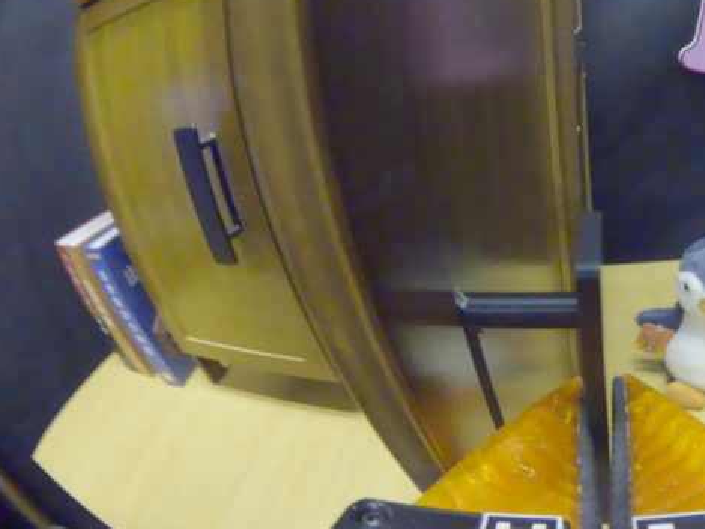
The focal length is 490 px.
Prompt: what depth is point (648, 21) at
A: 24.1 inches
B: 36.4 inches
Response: A: 24.1 inches

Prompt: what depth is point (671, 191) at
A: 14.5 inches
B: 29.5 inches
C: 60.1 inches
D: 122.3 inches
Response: B: 29.5 inches

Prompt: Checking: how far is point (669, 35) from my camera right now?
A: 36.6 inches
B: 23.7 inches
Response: B: 23.7 inches

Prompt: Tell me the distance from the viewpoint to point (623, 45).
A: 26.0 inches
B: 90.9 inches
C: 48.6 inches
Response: A: 26.0 inches

